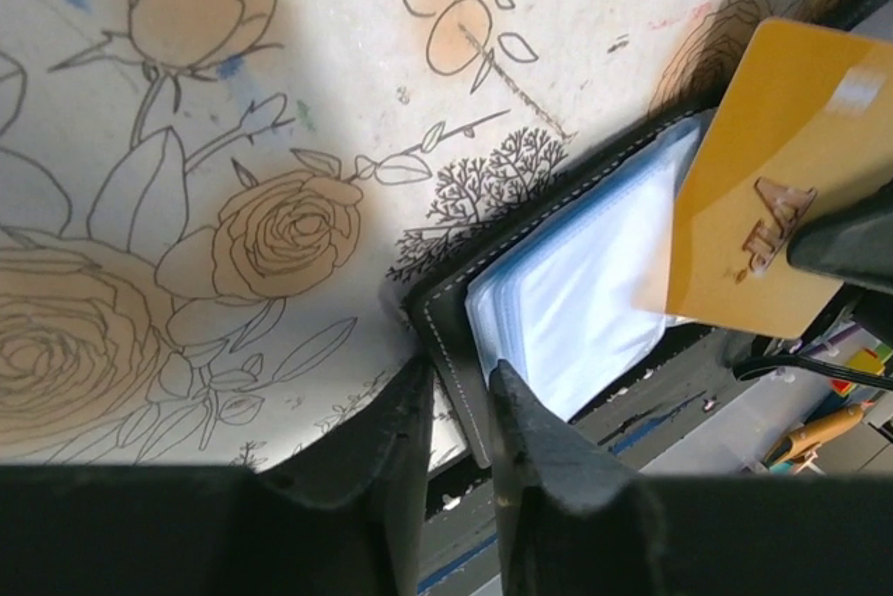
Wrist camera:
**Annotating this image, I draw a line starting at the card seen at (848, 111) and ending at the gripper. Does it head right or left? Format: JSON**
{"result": "left"}

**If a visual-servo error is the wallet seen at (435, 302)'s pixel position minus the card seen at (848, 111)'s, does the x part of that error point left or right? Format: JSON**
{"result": "left"}

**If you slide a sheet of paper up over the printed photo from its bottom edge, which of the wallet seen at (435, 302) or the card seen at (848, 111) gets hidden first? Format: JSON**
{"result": "the wallet"}

